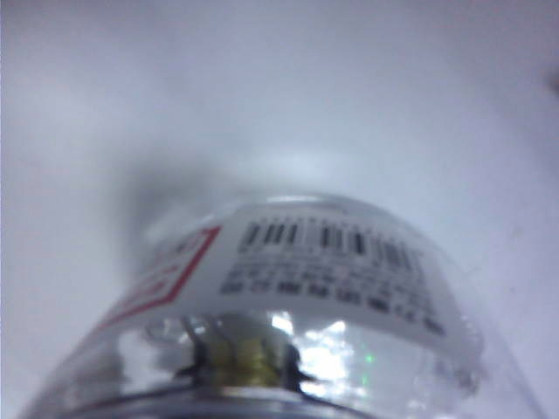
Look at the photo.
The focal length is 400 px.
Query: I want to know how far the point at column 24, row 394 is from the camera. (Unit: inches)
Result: about 5.2 inches
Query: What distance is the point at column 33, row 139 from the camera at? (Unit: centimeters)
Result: about 9.5 centimeters
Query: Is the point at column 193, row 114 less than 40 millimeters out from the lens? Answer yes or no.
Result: no
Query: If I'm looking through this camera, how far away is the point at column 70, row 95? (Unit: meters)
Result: about 0.089 meters
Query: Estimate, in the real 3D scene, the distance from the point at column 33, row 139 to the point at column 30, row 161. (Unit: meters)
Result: about 0.006 meters
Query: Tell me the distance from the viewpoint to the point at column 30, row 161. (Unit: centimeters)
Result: about 9.7 centimeters
